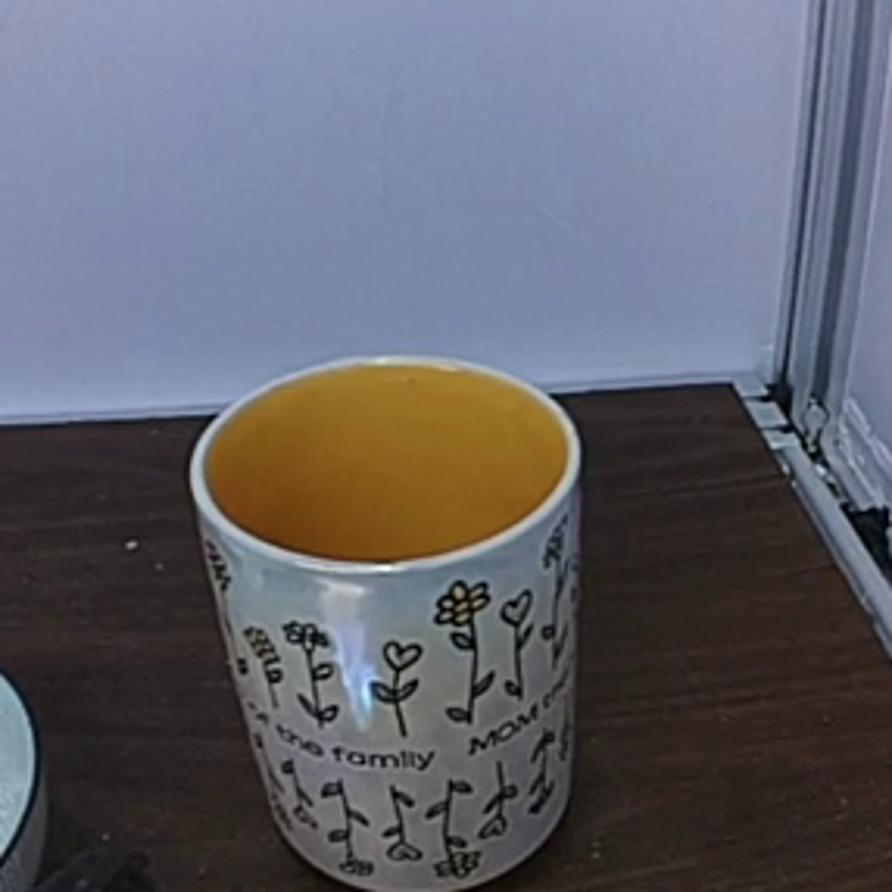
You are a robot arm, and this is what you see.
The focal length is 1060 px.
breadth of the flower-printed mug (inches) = 3
